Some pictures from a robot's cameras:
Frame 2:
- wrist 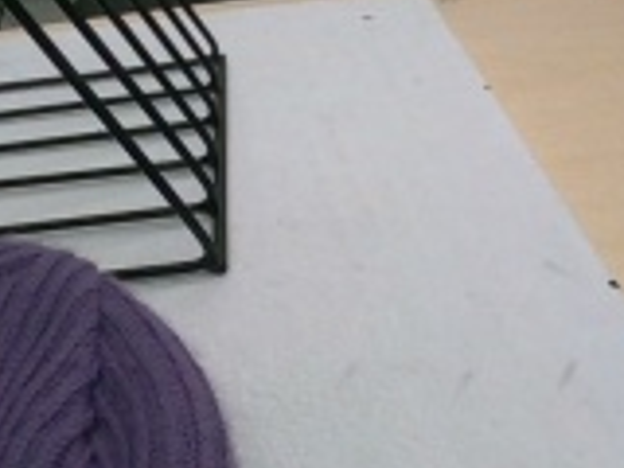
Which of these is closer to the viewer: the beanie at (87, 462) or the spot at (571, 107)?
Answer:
That's the beanie at (87, 462).
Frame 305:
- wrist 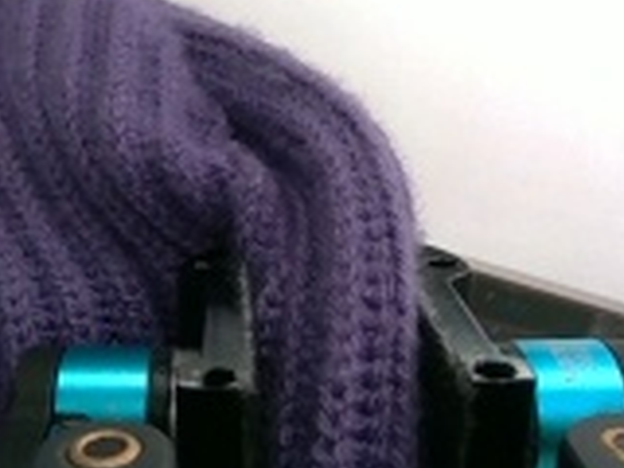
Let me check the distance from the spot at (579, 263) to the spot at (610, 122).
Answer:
It comes to 49.3 cm.
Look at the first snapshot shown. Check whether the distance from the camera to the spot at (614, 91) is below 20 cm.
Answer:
No.
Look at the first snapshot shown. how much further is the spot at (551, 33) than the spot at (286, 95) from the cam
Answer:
About 8.1 cm.
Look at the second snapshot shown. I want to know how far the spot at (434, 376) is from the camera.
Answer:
9.0 cm from the camera.
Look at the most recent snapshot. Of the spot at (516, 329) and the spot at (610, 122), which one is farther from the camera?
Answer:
It's the spot at (610, 122).
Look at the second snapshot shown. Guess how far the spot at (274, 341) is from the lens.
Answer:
It's about 9.6 cm away.
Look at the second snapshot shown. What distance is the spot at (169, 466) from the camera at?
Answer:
Around 6.5 cm.
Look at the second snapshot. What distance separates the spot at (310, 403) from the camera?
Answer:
Depth: 9.1 cm.
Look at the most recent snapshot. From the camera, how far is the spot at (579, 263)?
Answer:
Depth: 301.1 cm.
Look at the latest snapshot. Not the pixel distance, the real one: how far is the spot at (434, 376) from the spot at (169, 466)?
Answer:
My estimate is 3.5 cm.
